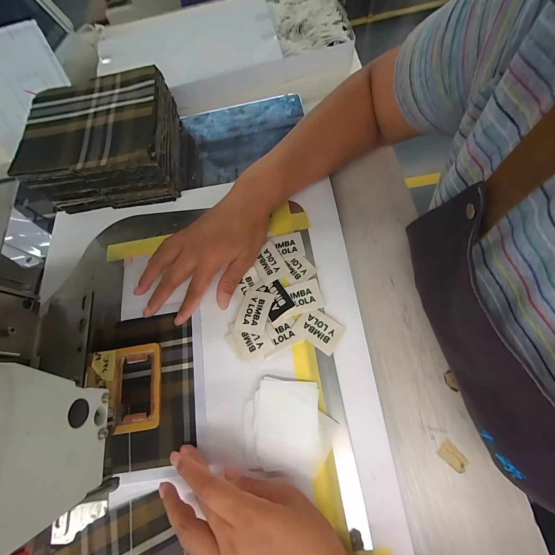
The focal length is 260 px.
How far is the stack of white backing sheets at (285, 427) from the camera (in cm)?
24.8
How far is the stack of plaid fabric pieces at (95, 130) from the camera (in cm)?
34.5
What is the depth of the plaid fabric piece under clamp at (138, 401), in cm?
28.0
